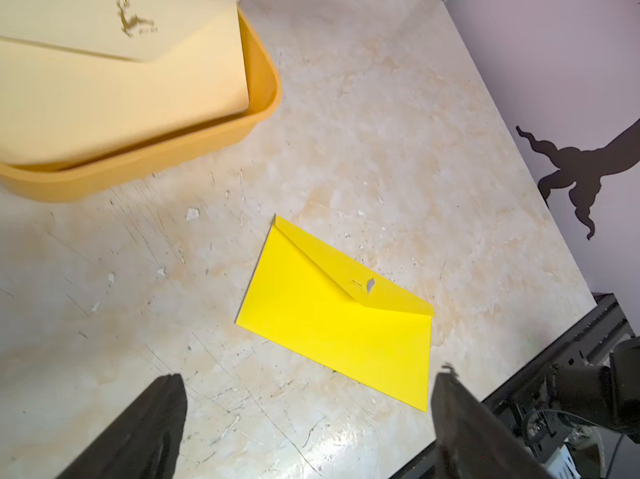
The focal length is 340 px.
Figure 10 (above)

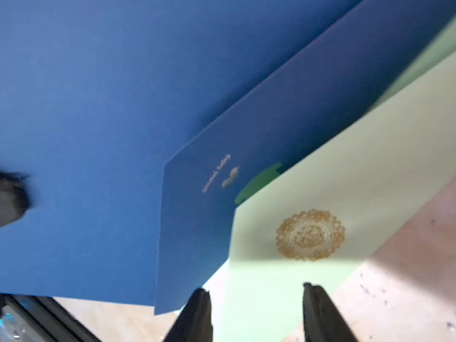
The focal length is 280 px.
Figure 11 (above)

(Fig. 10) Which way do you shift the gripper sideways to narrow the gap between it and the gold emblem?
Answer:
left
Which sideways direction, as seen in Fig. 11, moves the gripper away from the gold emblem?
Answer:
left
